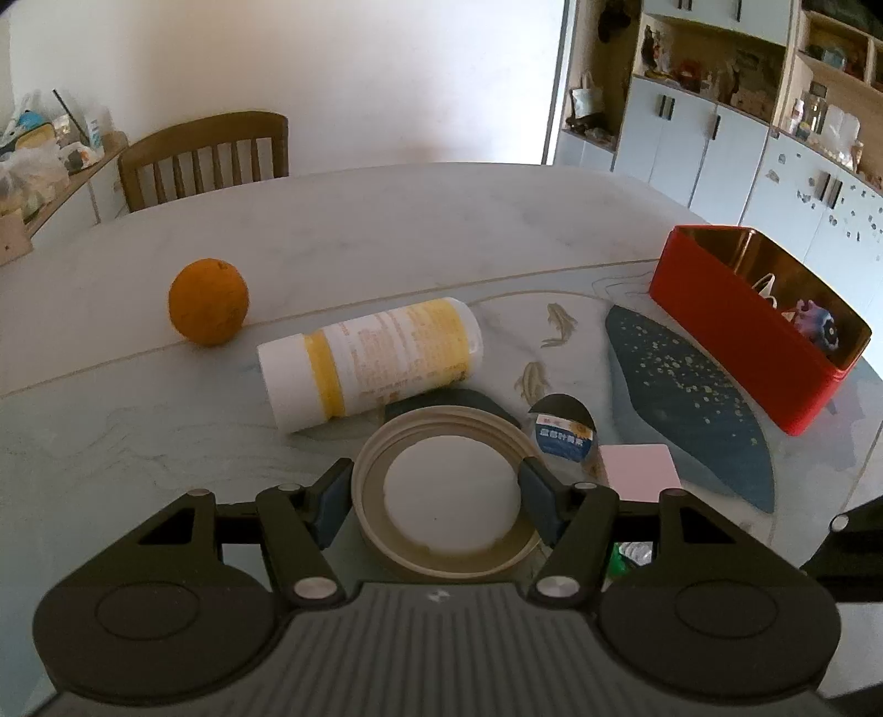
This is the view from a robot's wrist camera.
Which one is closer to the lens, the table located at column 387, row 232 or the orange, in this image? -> the orange
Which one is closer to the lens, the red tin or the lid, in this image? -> the lid
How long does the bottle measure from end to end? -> 10.4 centimetres
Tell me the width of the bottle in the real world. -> 4.2 centimetres
